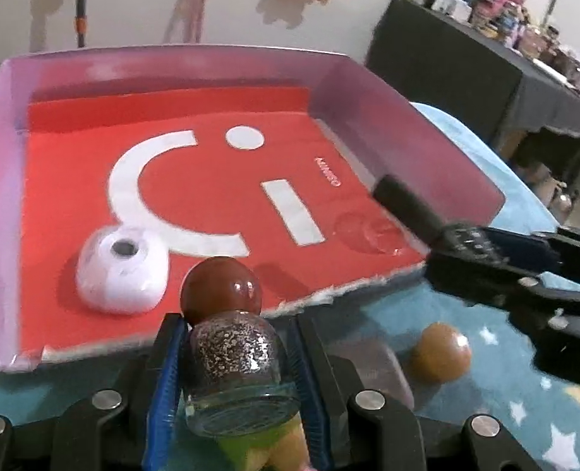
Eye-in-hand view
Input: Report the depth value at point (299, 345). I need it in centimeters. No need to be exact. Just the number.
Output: 10
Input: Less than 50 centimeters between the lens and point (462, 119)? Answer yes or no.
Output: no
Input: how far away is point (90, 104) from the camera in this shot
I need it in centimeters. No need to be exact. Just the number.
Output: 26
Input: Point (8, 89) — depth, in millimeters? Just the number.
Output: 220
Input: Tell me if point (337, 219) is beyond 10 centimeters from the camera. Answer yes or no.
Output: yes
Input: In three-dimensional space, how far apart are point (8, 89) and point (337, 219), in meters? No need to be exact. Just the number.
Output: 0.27
